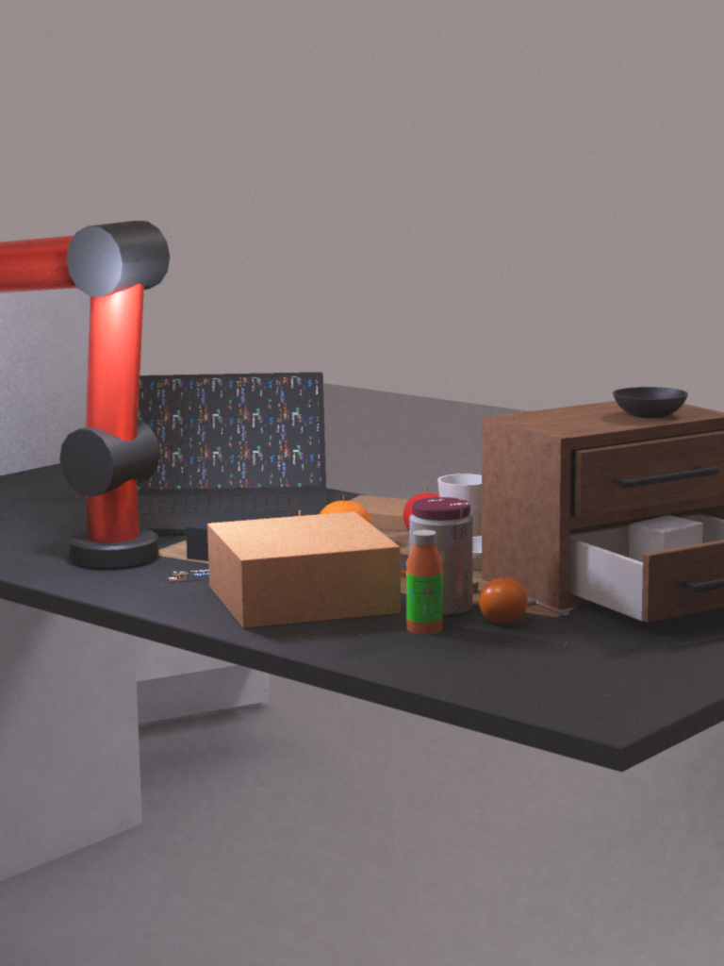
**Question:** What's the distance to the spot at 588,541 from the camera position? (in centimetres) A rough figure will do. Answer in a sentence.
**Answer:** The camera is 255 cm from the spot at 588,541.

**Question:** How far does the camera sit from the spot at 575,539? (in centimetres) A rough figure will do. Answer in a sentence.
**Answer:** It's roughly 254 cm from the lens.

**Question:** Depth of the jar at 449,547 from the viewer? (in centimetres) A rough figure will do. Answer in a sentence.
**Answer:** It's 245 cm away.

**Question:** Camera distance of the hex key at 548,607? (in centimetres) A rough figure will do. Answer in a sentence.
**Answer:** The hex key at 548,607 sits about 251 cm away.

**Question:** Distance of the spot at 10,724 from the lens? (in centimetres) A rough figure will do. Answer in a sentence.
**Answer:** Its depth is about 349 cm.

